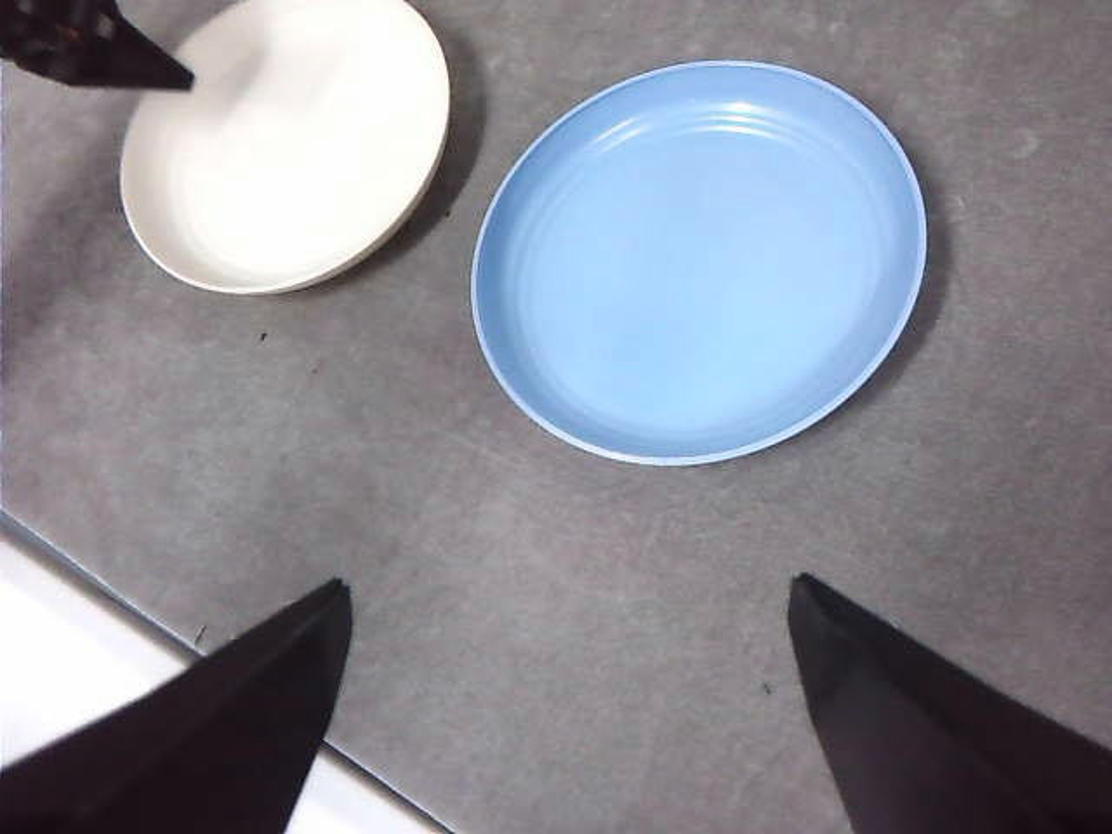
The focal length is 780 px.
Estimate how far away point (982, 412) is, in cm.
31.4
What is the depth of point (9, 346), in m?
0.488
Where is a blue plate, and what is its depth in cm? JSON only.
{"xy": [701, 256], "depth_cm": 36.8}
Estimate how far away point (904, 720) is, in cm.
8.8
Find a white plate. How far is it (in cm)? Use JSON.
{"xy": [268, 178], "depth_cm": 45.6}
